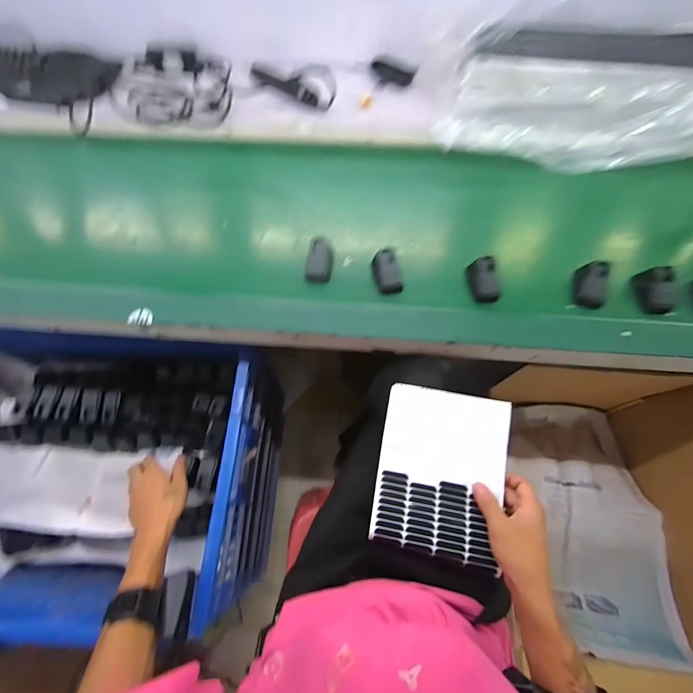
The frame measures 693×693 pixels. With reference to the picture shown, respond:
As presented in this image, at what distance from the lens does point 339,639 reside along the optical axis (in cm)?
35.7

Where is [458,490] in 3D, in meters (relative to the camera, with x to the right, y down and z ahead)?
(0.151, 0.193, 0.450)

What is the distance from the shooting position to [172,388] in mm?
704

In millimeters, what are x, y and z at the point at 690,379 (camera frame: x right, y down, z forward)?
(688, 65, 670)

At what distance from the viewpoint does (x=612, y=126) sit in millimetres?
636

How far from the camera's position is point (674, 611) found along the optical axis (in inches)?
25.97

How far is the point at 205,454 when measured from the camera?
646 millimetres

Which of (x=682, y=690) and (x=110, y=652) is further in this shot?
(x=682, y=690)

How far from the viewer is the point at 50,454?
64.8 cm

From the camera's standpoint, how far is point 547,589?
1.195 feet

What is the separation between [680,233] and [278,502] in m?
1.445

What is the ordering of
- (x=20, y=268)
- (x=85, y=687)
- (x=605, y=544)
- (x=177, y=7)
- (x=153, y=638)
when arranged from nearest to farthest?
(x=85, y=687) → (x=153, y=638) → (x=605, y=544) → (x=177, y=7) → (x=20, y=268)

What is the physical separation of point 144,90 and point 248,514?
94.8 centimetres

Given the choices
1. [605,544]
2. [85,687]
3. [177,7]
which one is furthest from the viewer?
[177,7]

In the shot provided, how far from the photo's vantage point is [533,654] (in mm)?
353

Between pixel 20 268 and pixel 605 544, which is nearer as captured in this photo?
pixel 605 544

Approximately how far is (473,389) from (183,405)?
2.087 feet

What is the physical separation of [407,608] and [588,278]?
1.703 feet

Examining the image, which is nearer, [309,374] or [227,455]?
[227,455]

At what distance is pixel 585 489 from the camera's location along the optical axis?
0.747m

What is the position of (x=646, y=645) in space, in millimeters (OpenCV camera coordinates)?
(571, 567, 636)

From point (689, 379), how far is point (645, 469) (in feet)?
0.734

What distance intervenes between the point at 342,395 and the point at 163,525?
68.2 cm
